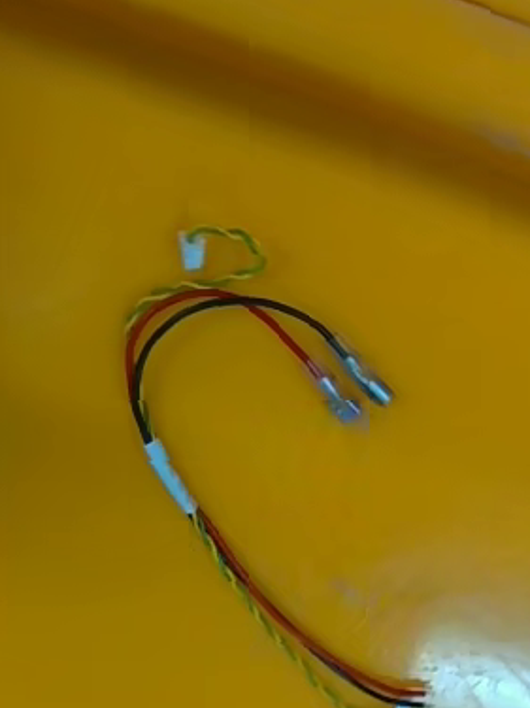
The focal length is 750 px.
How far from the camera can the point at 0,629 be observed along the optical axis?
0.760ft

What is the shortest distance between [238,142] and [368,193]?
0.108ft

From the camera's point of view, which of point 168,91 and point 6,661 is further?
point 6,661

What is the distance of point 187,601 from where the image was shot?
0.730ft

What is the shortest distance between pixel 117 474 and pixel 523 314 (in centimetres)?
11.8

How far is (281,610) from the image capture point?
0.221m

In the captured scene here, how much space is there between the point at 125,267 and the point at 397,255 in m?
0.068

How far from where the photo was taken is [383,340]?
192 mm

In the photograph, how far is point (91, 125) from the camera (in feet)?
0.596

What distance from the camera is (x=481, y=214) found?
0.589 feet

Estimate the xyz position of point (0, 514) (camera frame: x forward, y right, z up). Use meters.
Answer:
(0.218, -0.076, -0.046)

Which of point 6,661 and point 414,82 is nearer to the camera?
point 414,82

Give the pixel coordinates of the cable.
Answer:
(170,478)

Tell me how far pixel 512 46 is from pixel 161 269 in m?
0.106

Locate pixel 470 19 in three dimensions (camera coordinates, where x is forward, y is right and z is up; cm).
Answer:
(10.8, 3.0, 4.8)

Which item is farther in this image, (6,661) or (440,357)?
(6,661)

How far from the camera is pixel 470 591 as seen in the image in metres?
0.214

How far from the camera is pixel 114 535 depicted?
217 millimetres
